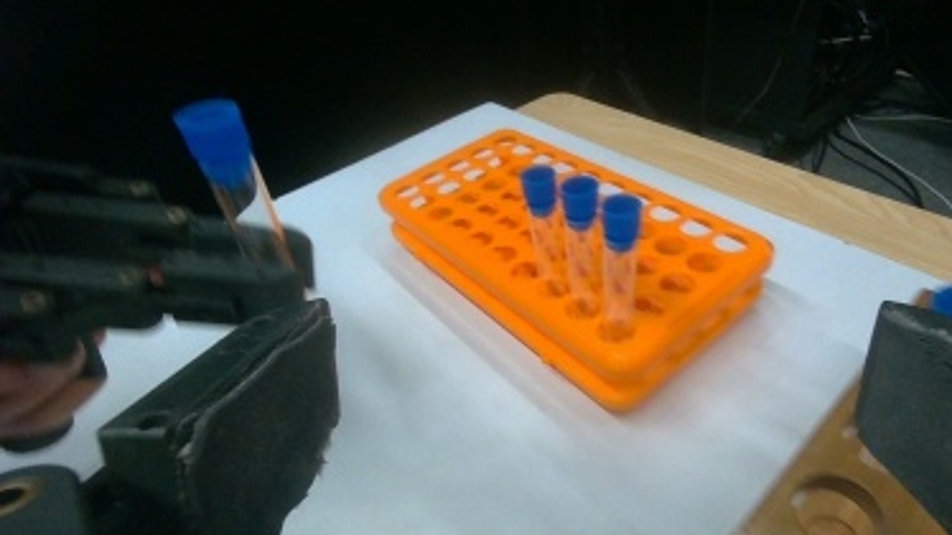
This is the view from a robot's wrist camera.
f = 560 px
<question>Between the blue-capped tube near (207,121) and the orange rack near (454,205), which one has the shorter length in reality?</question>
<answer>blue-capped tube</answer>
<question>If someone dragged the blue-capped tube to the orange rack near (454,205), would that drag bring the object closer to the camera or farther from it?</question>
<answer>farther</answer>
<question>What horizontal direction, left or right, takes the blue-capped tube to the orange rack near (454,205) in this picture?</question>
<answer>right</answer>
